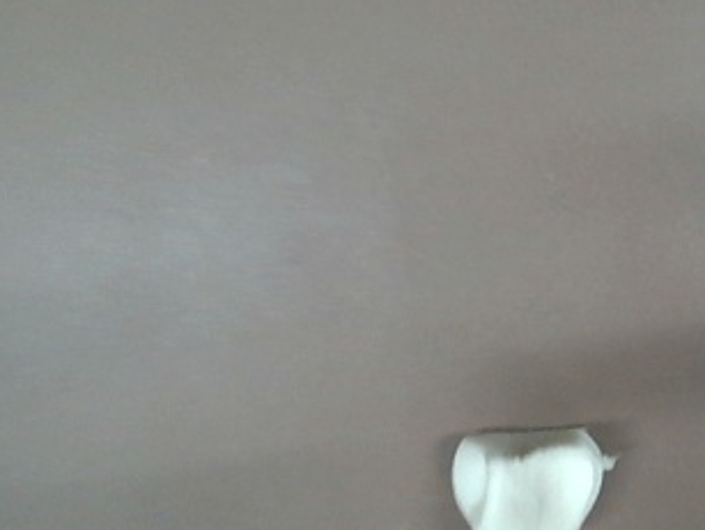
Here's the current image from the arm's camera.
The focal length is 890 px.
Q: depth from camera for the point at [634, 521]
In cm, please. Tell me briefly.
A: The estimated depth of the point at [634, 521] from the camera is 34.0 cm.
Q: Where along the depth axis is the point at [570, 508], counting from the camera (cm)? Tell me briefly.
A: Along the camera's viewing axis, the point at [570, 508] is 33.0 cm out.
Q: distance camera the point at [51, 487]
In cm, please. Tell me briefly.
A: The distance between the lens and the point at [51, 487] is 38.2 cm.
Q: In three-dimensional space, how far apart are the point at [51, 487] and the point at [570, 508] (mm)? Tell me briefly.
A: Straight-line distance, the point at [51, 487] to the point at [570, 508]: 211 mm.
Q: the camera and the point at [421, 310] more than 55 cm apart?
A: No
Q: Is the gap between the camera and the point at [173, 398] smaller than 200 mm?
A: No
